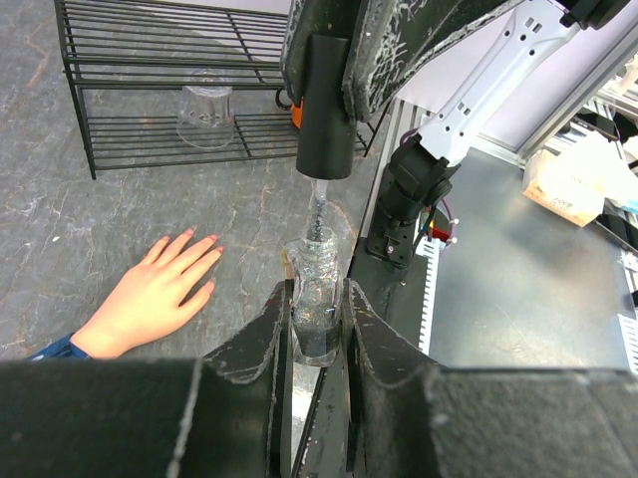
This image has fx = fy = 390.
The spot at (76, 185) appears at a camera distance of 50.5cm.
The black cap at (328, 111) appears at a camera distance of 9.6cm.
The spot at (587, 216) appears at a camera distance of 72.0cm.
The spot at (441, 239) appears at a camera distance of 63.4cm.
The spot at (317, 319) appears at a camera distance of 12.5cm.
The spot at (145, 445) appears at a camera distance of 3.2cm.
